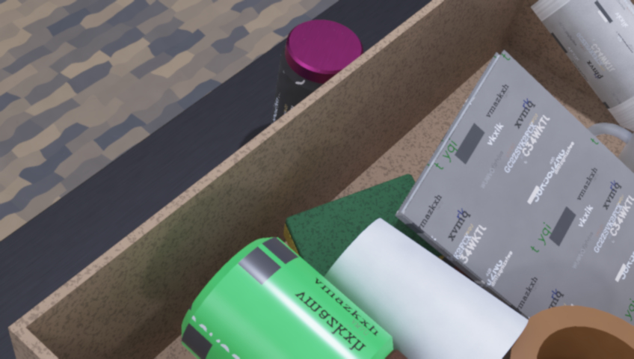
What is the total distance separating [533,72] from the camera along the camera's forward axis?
0.904 metres

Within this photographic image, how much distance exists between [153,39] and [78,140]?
0.999ft

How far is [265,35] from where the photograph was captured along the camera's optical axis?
188.6 cm

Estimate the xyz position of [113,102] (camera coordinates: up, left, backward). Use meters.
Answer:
(0.147, 0.390, -1.712)

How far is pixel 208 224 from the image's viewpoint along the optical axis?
58.7cm

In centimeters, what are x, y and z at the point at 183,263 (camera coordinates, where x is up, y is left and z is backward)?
(-5.6, 8.8, -59.3)

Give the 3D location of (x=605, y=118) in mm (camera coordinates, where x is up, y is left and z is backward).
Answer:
(60, -283, -878)

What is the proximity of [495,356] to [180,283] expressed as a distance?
0.714ft

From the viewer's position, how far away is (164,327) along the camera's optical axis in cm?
63.4

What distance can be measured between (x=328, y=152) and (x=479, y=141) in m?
0.131

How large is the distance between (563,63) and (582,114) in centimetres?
5.6

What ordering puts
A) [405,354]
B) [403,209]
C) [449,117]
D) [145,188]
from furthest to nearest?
[449,117]
[145,188]
[403,209]
[405,354]

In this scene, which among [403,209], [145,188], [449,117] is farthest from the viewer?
[449,117]

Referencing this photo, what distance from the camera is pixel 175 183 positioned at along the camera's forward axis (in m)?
0.759

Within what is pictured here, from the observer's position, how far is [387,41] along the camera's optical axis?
0.654 metres

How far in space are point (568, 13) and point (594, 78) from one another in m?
0.058

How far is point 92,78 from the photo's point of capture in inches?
68.63

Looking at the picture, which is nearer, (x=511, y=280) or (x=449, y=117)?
(x=511, y=280)

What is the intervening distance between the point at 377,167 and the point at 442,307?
27.9 centimetres

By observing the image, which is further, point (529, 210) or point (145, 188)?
point (145, 188)

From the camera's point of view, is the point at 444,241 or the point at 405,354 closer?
the point at 405,354

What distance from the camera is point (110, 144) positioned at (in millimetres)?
1648

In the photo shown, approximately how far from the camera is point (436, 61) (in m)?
0.770
